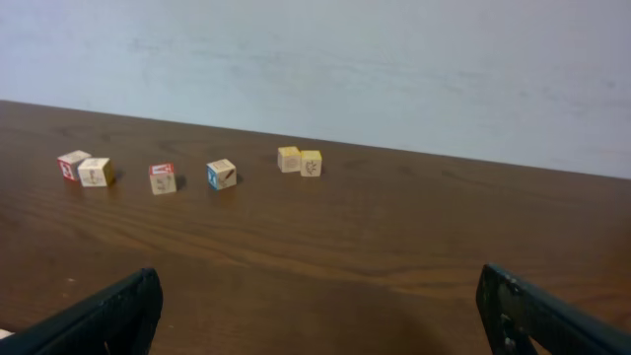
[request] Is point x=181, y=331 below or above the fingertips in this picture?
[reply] below
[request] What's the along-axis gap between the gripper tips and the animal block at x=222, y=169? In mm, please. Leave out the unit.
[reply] 323
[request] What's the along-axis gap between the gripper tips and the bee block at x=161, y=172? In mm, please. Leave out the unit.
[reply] 305
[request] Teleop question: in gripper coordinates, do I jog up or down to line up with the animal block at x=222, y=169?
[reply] down
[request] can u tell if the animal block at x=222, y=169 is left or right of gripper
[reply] left
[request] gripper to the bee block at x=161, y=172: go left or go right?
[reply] left
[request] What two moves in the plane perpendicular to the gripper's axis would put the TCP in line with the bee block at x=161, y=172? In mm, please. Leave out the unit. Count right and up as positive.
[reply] (-198, -95)
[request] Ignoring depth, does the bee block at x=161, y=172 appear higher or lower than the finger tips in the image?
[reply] higher
